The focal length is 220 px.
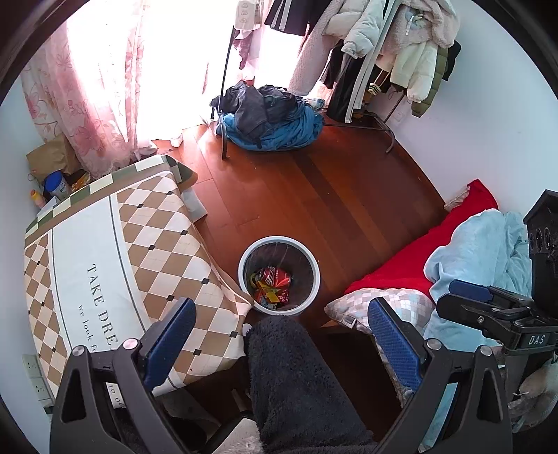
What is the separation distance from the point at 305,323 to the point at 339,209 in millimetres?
643

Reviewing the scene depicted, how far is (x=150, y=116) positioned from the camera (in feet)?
2.715

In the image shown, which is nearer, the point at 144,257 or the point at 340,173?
the point at 144,257

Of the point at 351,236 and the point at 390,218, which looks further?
the point at 390,218

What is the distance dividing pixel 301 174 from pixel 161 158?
842 mm

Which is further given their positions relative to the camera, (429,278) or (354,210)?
(354,210)

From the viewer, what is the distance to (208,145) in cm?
114.1

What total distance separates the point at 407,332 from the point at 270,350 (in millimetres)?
325

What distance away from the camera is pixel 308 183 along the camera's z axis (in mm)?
1183

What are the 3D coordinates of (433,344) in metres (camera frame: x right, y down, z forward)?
(0.063, 0.044, 0.063)

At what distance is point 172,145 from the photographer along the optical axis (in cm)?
108.0

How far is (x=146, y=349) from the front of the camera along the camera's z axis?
6.5 centimetres

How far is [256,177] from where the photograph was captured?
43.91 inches

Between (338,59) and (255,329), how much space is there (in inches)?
60.66

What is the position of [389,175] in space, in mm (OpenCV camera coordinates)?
(838, -467, 1444)

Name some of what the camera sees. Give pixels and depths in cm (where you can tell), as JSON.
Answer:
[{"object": "red blanket", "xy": [401, 265]}, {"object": "red can", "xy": [273, 275], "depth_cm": 78.9}, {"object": "checkered tablecloth", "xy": [104, 251], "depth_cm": 37.0}, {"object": "light blue cover", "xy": [481, 251]}, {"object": "checked pillow", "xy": [366, 307]}, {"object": "clothes rack", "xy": [380, 52]}]

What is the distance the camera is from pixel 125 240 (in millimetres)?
396

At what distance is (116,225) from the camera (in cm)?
40.2
